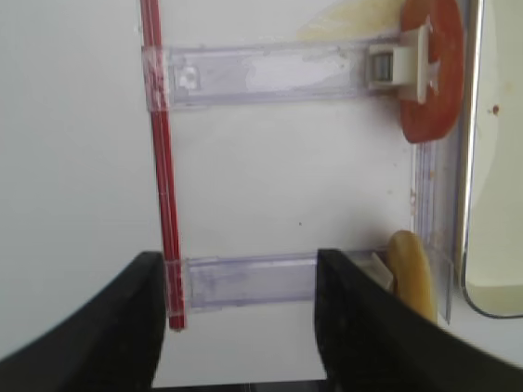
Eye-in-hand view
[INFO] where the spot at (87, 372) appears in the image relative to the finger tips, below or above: below
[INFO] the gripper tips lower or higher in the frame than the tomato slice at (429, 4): lower
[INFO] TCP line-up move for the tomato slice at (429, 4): 95 millimetres right; 68 millimetres up
